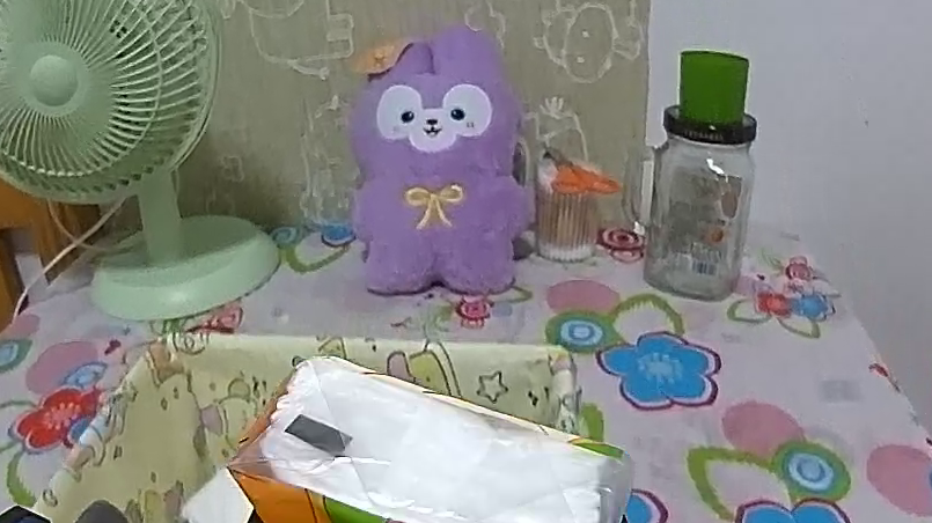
> How far is the purple plush toy from me, looking through this camera? No need to be exact. Tell me briefly.
Around 53 cm.
> For a 9 cm opening, is the purple plush toy narrow enough?
No
